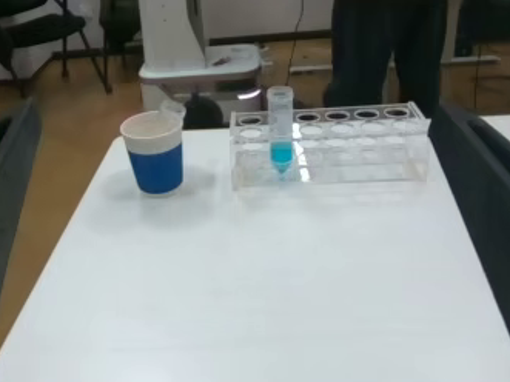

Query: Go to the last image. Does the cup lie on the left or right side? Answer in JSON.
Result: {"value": "left"}
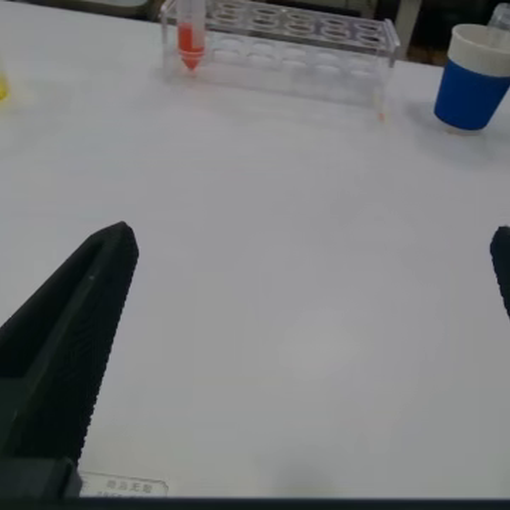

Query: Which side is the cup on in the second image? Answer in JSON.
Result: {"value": "right"}
